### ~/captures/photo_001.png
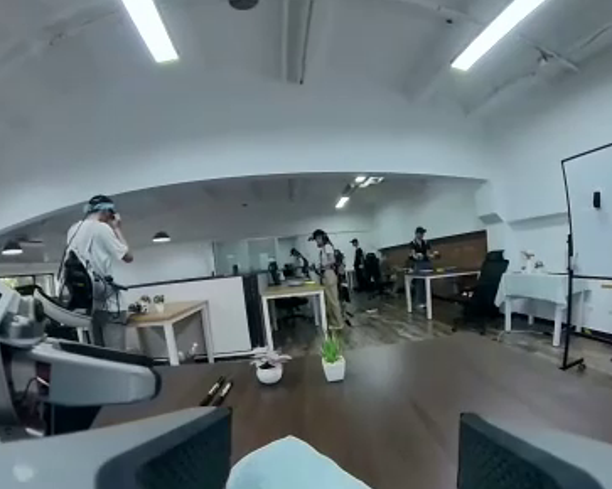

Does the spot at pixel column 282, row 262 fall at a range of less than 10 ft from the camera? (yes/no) No
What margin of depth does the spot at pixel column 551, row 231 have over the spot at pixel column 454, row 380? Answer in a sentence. The depth of the spot at pixel column 551, row 231 exceeds that of the spot at pixel column 454, row 380 by 6 ft.
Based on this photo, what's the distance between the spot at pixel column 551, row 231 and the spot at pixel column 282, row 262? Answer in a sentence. Taking depth into account, the spot at pixel column 551, row 231 and the spot at pixel column 282, row 262 are 14 ft apart.
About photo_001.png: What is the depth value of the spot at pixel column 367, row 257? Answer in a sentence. From where the picture was taken, the spot at pixel column 367, row 257 is about 16 ft away.
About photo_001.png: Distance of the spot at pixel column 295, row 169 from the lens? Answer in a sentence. The spot at pixel column 295, row 169 lies at roughly 10 ft from the camera.
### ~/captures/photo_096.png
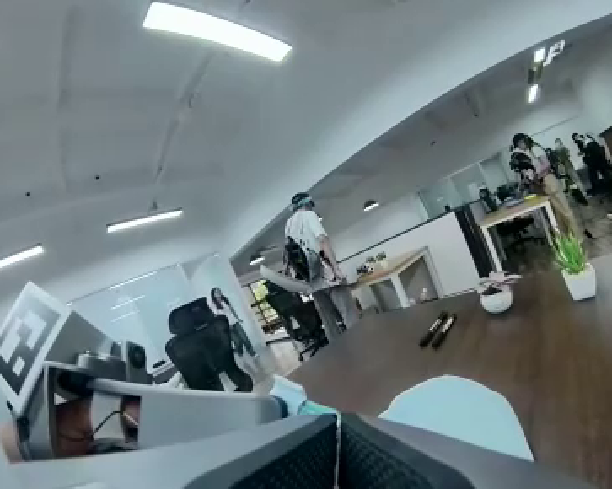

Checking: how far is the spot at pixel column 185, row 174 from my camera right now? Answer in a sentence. The picture puts the spot at pixel column 185, row 174 at a depth of 14 ft.
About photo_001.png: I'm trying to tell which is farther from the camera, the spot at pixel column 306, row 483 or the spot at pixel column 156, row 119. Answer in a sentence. Ranking the spot at pixel column 306, row 483 and the spot at pixel column 156, row 119 by depth, the farther comes out as the spot at pixel column 156, row 119.
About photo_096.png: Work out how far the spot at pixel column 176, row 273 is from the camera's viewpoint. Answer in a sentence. Along the camera's viewing axis, the spot at pixel column 176, row 273 is 16 ft out.
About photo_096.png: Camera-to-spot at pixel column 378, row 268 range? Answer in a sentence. From where the picture was taken, the spot at pixel column 378, row 268 is about 8 ft away.
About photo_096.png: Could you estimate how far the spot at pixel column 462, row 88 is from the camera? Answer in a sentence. The z-distance from the camera to the spot at pixel column 462, row 88 is 7 ft.
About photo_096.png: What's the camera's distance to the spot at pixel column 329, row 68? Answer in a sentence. The spot at pixel column 329, row 68 appears at a camera distance of 10 ft.
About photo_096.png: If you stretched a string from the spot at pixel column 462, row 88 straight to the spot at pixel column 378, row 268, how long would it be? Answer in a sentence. The Euclidean distance from the spot at pixel column 462, row 88 to the spot at pixel column 378, row 268 measures 7 ft.
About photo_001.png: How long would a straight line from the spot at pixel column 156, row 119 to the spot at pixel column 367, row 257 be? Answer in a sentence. The direct distance between the spot at pixel column 156, row 119 and the spot at pixel column 367, row 257 works out to 14 ft.
